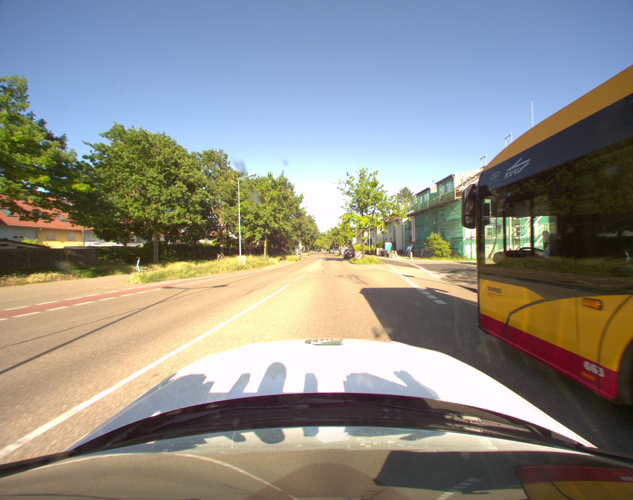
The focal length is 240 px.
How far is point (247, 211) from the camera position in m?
28.4

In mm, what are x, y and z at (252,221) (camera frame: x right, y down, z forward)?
(-7305, -2865, 25255)

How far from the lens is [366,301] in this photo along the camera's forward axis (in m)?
6.94

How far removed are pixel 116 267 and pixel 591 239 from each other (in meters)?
24.9

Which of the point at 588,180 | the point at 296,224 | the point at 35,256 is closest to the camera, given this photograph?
the point at 588,180

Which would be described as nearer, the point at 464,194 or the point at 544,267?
the point at 544,267

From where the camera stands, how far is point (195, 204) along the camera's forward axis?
72.3 ft

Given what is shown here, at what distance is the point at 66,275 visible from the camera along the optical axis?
48.8ft

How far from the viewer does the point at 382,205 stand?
2525 cm

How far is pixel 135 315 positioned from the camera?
620 cm

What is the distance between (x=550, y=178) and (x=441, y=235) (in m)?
30.4

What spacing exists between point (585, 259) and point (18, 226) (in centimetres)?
4884

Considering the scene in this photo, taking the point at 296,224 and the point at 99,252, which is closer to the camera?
the point at 99,252

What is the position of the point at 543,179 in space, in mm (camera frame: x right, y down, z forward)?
(2424, -750, 2584)

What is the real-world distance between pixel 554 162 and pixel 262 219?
91.8 feet

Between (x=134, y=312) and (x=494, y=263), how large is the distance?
27.2ft

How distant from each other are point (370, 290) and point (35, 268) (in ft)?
71.6

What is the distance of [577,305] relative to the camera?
221 cm

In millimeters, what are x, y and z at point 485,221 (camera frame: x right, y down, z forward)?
(2588, -424, 3734)

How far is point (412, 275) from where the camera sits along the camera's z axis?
43.1ft

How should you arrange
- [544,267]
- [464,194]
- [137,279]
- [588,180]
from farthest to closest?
[137,279], [464,194], [544,267], [588,180]

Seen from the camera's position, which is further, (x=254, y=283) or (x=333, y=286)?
(x=254, y=283)

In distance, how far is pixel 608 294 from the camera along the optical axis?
1.95 metres
